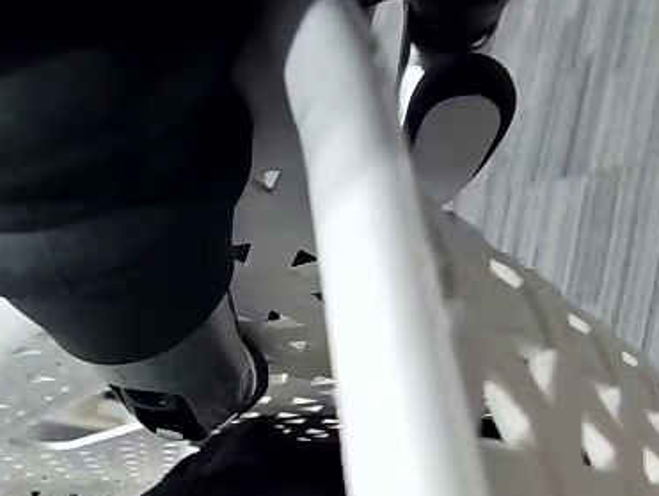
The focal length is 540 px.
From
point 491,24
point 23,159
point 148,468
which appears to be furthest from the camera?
point 148,468

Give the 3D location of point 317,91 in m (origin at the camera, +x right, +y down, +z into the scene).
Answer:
(-0.002, -0.018, 0.064)

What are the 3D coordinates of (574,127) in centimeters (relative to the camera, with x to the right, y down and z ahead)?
(40.5, -20.0, 100.0)

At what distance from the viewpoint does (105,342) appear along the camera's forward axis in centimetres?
7.7

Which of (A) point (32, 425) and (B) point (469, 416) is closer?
(B) point (469, 416)

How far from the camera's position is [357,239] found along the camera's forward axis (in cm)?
5.9

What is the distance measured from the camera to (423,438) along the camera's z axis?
0.05 meters

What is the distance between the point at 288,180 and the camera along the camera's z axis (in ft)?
0.27

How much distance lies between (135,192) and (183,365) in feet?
0.15

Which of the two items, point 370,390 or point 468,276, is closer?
point 370,390

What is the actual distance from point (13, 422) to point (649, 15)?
3.480 ft

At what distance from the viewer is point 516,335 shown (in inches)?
3.17

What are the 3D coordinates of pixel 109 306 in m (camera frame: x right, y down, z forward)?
(-0.030, 0.008, 0.069)

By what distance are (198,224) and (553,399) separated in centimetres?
5.4

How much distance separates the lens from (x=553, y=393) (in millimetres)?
79

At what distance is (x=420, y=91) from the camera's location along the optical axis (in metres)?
0.11

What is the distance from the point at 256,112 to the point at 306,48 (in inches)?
0.41

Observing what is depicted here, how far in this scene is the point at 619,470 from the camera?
3.30 inches

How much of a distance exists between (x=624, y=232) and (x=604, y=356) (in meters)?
0.86

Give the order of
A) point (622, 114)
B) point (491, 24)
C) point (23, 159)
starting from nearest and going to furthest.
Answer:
point (23, 159) → point (491, 24) → point (622, 114)

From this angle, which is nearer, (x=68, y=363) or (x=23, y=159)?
(x=23, y=159)

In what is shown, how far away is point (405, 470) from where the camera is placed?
0.170 ft
